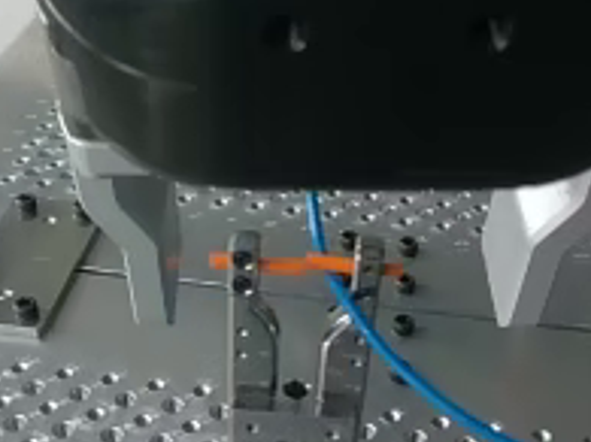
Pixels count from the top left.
What distance is there between the clip located at (250, 349) and the surface at (483, 325)? I need it in centimetres.
Answer: Roughly 23.7 centimetres.
Of the surface at (131, 398) and the clip located at (250, 349), is the latter farther from the camera?
Answer: No.
I'd like the distance from the camera to the surface at (289, 340). I need it in centimetres.
Answer: Roughly 41.1 centimetres.
Would you say the surface at (483, 325) lies more than 30 centimetres from where the camera is?
Answer: Yes.
Estimate the distance between the camera and the surface at (83, 301). I need it in centimetres.
Answer: Roughly 42.8 centimetres.
Please estimate how far the surface at (4, 180) lies from the surface at (83, 301). I need it in centimetres.
Answer: Roughly 11.9 centimetres.
Let me know the depth of the surface at (289, 201). I need it in centimetres.
Answer: Roughly 50.1 centimetres.
